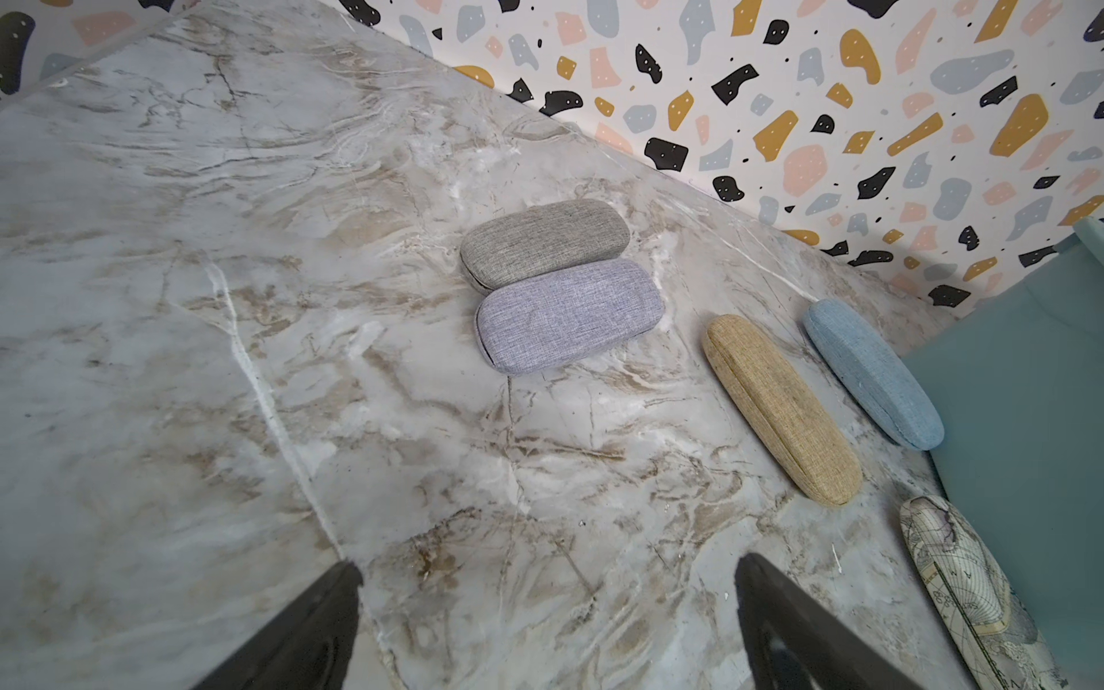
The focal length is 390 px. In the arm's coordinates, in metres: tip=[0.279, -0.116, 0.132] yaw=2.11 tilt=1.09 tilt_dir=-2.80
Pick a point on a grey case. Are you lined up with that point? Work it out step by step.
Grey case: pixel (558, 236)
Going straight down, the gripper lands at: (458, 607)
Offset right in the image: about 0.043 m
Offset up in the image: about 0.230 m
Image right, in the arm's axes = (cos(yaw), sin(yaw)) = (cos(2.11), sin(2.11)) = (-0.513, 0.858)
Image up, in the arm's axes = (-sin(yaw), cos(yaw)) = (-0.858, -0.513)
Move = offset right * image right + offset up * image up = 0.043 * (-0.513, 0.858) + 0.230 * (-0.858, -0.513) = (-0.219, -0.081) m
New position = tip + move = (0.279, -0.116) + (-0.219, -0.081) = (0.060, -0.197) m
Length of the move = sqrt((-0.219)^2 + (-0.081)^2) = 0.233 m
Lined up (within 0.02 m)? 0.233 >= 0.02, so no
